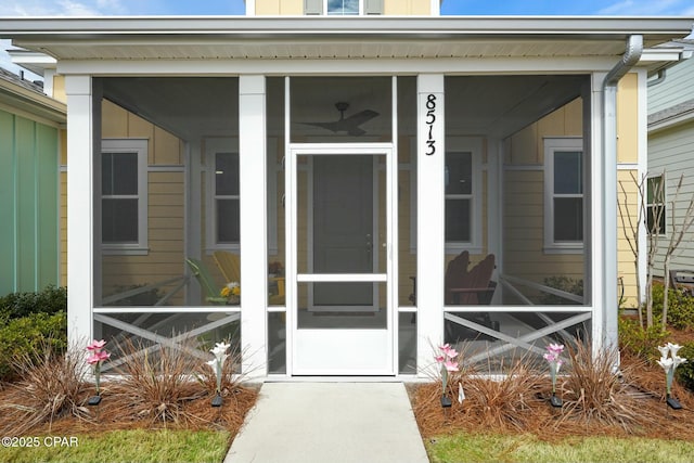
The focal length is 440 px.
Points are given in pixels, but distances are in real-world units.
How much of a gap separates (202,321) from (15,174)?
360 centimetres

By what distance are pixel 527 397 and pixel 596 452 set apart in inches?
23.7

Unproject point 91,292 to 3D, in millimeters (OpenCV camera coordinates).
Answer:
(-2259, 537, 3857)

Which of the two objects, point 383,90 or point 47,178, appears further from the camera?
point 47,178

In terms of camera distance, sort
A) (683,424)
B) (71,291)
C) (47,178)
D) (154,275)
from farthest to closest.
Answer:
(47,178) > (154,275) > (71,291) > (683,424)

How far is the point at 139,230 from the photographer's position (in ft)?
14.4

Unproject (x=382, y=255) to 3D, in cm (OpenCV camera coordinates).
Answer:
(31, 21, 384)

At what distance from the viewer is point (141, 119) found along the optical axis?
485 cm

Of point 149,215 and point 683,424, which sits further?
point 149,215

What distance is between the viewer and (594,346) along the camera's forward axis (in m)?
3.80

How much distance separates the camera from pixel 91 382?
3744mm

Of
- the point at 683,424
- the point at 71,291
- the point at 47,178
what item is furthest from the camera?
the point at 47,178

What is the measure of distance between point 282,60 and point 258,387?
2.84 meters

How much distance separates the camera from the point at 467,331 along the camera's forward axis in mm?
3971

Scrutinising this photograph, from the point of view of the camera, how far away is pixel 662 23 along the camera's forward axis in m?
3.40

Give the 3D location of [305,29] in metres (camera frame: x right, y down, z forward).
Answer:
(-0.33, -1.58, 3.42)

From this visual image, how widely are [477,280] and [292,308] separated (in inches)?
72.5

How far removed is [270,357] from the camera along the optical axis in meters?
3.96

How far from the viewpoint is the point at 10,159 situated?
5.46m

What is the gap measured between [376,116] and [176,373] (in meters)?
2.66

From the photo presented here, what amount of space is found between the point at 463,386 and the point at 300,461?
4.57 ft

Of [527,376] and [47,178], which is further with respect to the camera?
[47,178]

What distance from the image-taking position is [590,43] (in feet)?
11.7
